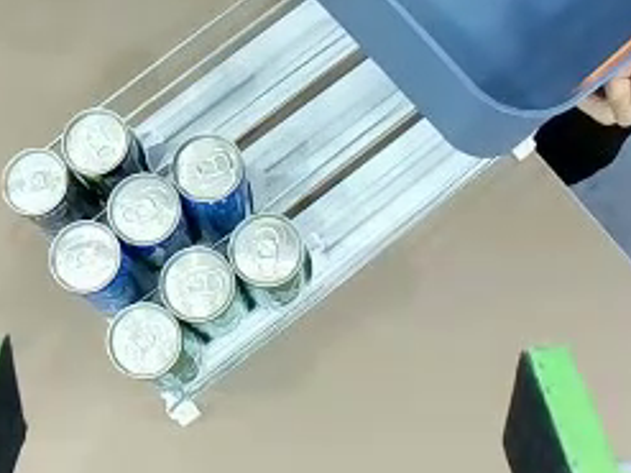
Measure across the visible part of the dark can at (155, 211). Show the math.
Actual size ≈ 5.2 cm
Edges: (123, 241), (178, 192)
Size in pixels = √((178 - 123)² + (241 - 192)²) = 74 px
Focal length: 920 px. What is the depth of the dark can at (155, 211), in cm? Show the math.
Depth = focal length · actual size / size in pixels = 920 · 5.2 / 74 = 64.6 cm
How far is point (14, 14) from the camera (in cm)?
86.2
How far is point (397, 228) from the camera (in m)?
0.75
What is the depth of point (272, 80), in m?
0.81
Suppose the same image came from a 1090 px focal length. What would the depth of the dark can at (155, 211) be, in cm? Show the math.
Depth = focal length · actual size / size in pixels = 1090 · 5.2 / 74 = 76.6 cm
